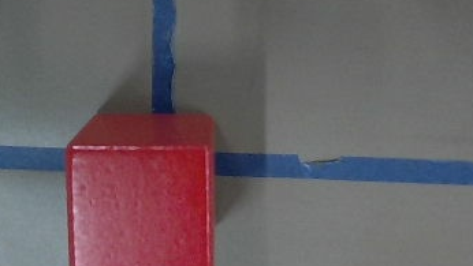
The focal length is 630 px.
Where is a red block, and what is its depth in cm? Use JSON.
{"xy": [140, 169], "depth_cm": 21.0}
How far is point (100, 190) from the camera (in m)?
0.212
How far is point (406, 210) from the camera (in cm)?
25.1
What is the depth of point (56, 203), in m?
0.265
